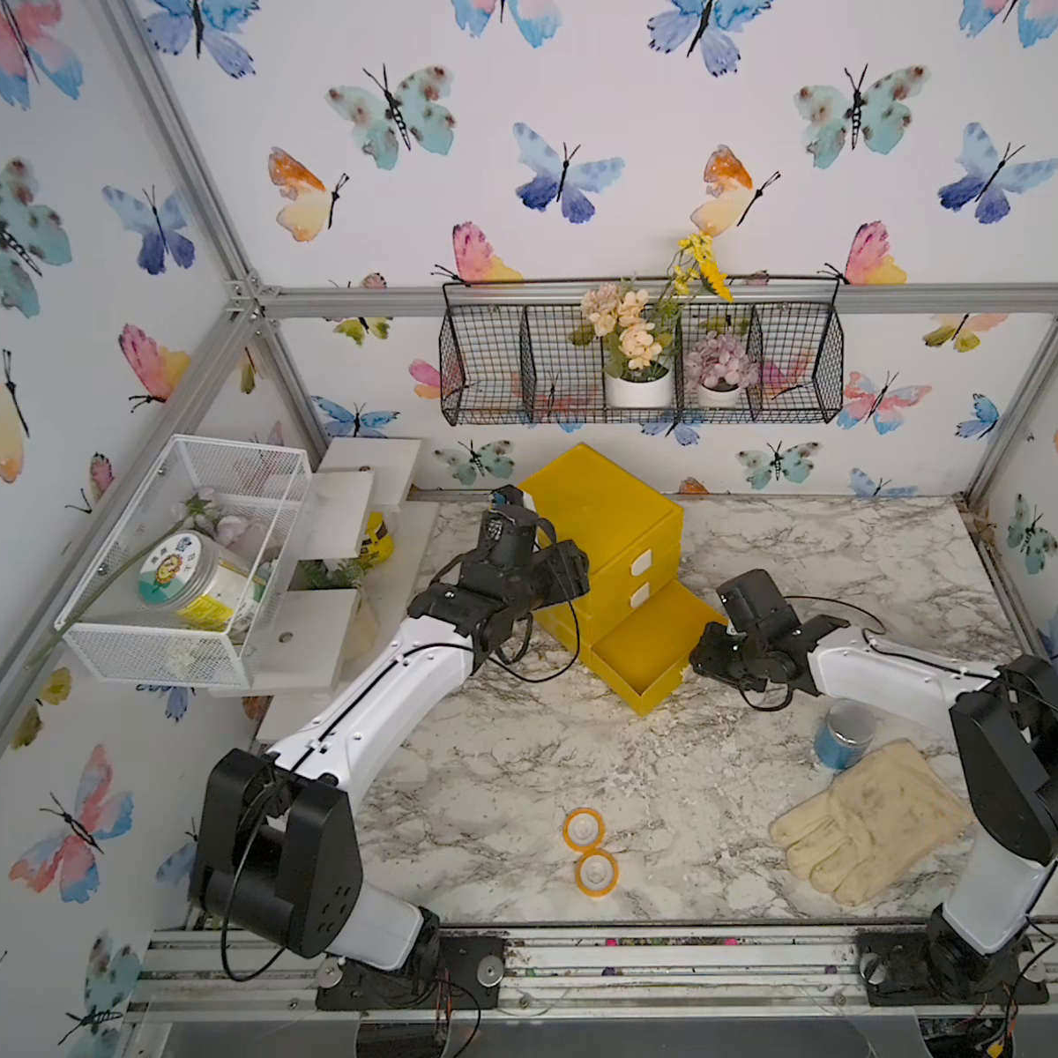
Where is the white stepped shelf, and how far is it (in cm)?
(360, 563), 96.8 cm
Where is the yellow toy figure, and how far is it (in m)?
(377, 541), 1.081 m
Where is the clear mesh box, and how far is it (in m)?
(233, 514), 0.762 m
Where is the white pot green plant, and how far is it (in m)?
(309, 575), 0.966 m
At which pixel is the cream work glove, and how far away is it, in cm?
(847, 836), 84.7 cm
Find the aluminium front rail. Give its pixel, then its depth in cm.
(774, 967), 76.9 cm
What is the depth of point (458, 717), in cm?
96.5
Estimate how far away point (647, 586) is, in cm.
95.3
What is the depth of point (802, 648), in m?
0.674
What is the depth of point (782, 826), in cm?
85.5
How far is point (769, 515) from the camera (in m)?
1.217
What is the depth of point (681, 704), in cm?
97.4
